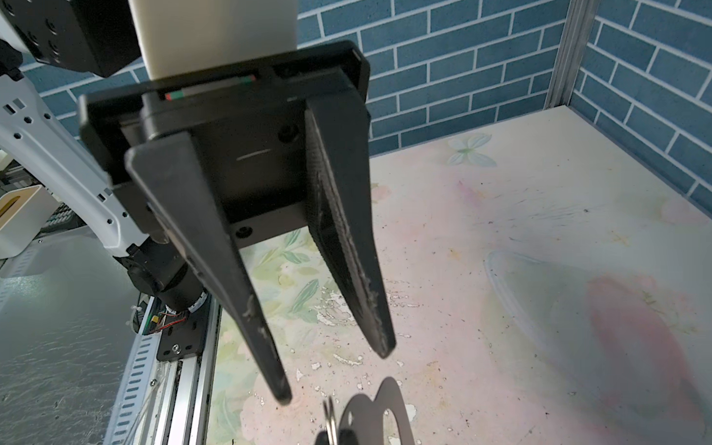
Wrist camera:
<question>Quick one: point (453, 50) or point (196, 265), which is farther out from the camera? Reply in plain English.</question>
<answer>Point (453, 50), by depth.</answer>
<question>Is point (414, 149) nearer to the point the photo was taken from than point (610, 320)? Write 1 for yes and 0 for no.</question>
<answer>0</answer>
<question>How far do you reckon point (414, 149) is from point (676, 83)? Use centimetres. Reply in plain English.</question>
<answer>Close to 38.9 cm.</answer>
